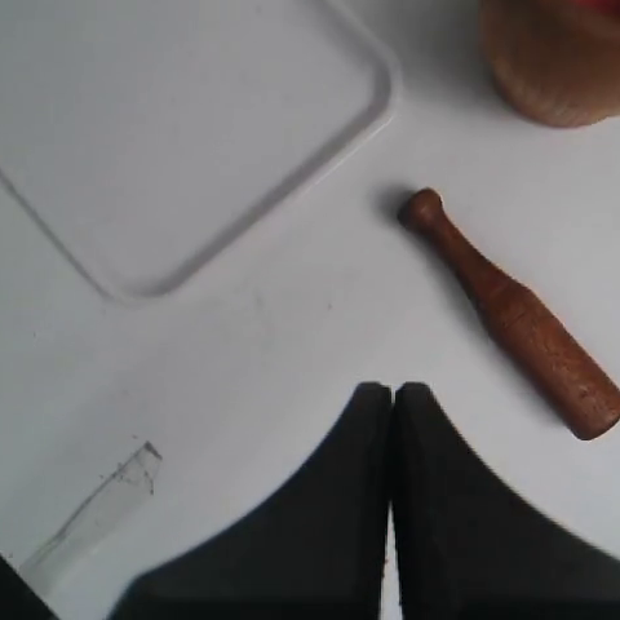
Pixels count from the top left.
<question>Sweeping the tape away from the mortar means moving it which way in the image, left or right?
(1) right (2) left</question>
<answer>2</answer>
<question>Would a gripper entering from the left border of the photo reach the pestle sooner than one entering from the right border?
(1) yes (2) no</question>
<answer>2</answer>
<question>Suppose someone at the camera is told the tape is leftward of the mortar. Were they told the truth?
(1) yes (2) no</question>
<answer>1</answer>
<question>With y pointing up, when moving the mouse from the pestle to the tape, is the vertical offset positive or negative?
(1) negative (2) positive</question>
<answer>1</answer>
